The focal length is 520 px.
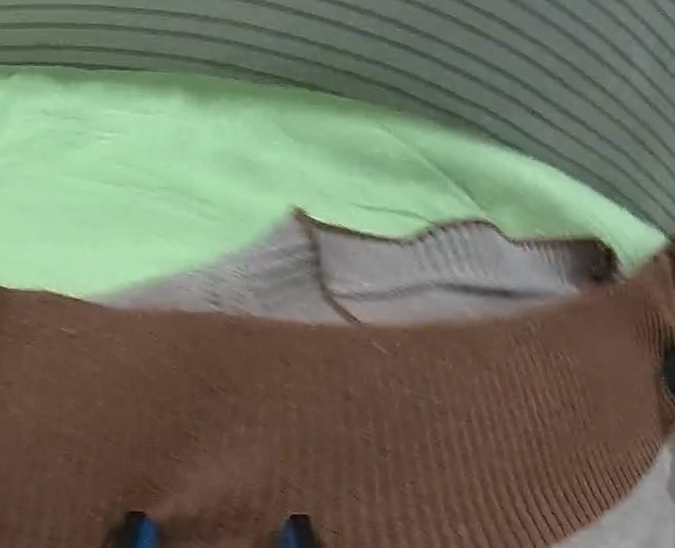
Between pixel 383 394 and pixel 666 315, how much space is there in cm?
15.8

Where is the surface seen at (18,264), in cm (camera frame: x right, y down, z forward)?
(-8.7, -0.6, 12.7)

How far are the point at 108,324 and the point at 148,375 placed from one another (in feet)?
0.061

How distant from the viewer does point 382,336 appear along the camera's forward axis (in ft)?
0.525

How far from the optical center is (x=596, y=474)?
0.517ft

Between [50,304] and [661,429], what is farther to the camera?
[661,429]

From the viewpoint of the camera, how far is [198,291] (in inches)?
5.76

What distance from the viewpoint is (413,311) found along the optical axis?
0.587 ft

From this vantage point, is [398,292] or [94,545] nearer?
[94,545]

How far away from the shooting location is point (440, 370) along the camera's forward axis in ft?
0.525

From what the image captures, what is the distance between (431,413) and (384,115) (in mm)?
134

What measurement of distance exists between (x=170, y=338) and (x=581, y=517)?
0.142m

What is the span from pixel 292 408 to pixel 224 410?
0.019 meters

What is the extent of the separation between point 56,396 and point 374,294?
10.5cm

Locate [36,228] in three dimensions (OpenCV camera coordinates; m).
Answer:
(-0.085, -0.017, 0.134)

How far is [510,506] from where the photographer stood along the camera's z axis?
5.52 inches

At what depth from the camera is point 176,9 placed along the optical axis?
0.178 meters

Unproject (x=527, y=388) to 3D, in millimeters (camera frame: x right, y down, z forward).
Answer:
(65, 35, 166)

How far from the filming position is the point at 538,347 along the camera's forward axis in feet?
0.591

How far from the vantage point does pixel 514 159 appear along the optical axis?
9.84 inches
